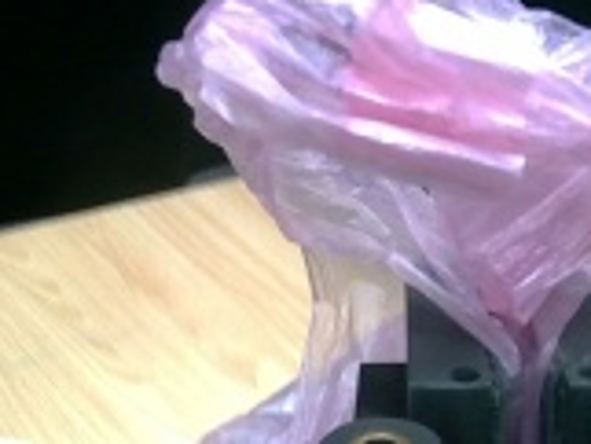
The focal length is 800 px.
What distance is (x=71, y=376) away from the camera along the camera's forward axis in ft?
1.810

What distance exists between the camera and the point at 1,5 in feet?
4.377

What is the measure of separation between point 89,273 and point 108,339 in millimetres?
80

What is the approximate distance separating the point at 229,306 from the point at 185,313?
1.38 inches

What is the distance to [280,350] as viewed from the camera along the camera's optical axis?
0.597 meters

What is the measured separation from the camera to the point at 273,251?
70.9cm

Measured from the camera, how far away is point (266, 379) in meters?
0.568

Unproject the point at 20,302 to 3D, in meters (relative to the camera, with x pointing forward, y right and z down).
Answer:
(0.612, -0.195, 0.059)

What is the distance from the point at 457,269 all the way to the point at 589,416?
0.029 m

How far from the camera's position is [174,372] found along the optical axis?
566mm

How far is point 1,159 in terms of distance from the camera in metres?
1.465

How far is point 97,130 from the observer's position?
1.551 meters

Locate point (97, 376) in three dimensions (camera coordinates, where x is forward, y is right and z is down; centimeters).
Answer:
(55.4, -12.9, 10.3)

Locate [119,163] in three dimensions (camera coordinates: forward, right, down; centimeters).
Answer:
(161.7, -32.9, -11.0)

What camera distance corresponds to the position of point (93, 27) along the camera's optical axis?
1.450 meters
